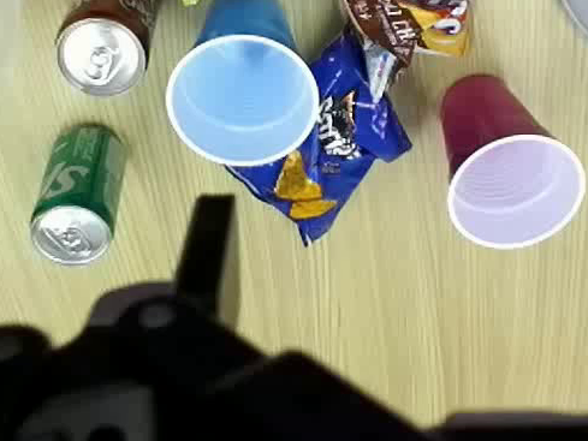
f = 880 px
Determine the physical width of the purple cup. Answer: 0.115 metres.
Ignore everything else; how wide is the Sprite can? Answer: 0.053 metres.
